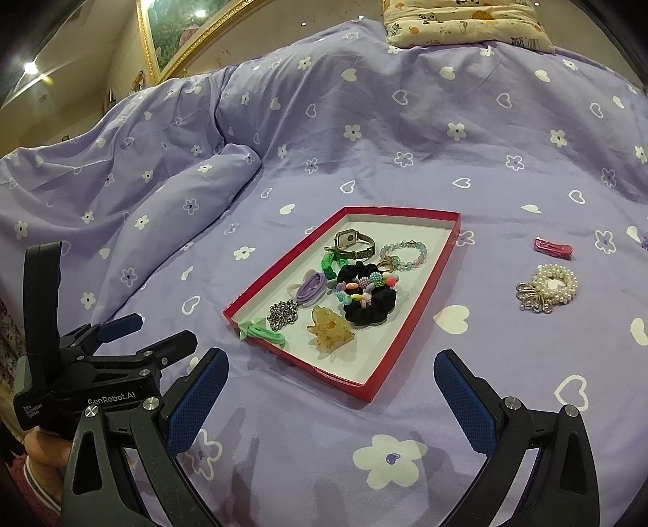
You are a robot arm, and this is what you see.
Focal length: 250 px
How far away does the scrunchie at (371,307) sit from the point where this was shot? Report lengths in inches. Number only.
9.6

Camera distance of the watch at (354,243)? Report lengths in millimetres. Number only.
385

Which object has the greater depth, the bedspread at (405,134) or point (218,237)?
point (218,237)

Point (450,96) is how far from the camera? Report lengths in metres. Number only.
0.389

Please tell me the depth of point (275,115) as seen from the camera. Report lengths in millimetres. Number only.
599

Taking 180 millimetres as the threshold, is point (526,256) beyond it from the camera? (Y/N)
Y

